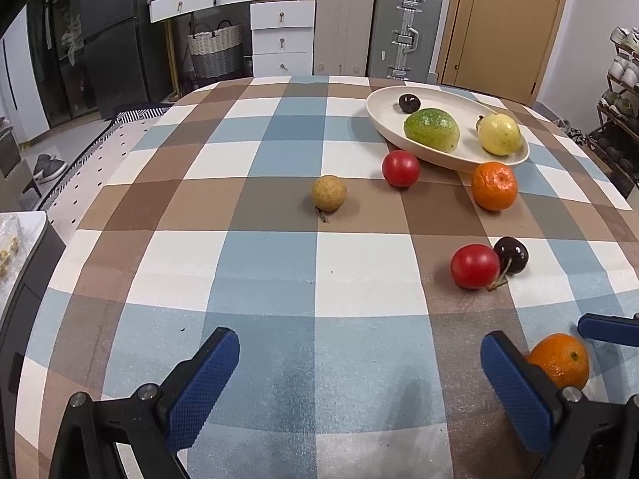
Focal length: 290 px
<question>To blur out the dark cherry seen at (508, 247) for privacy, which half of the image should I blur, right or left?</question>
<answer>Right</answer>
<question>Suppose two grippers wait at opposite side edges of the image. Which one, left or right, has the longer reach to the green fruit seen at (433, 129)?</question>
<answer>Left</answer>
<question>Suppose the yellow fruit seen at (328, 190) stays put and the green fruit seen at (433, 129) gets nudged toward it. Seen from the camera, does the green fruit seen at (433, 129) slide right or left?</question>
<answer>Left</answer>
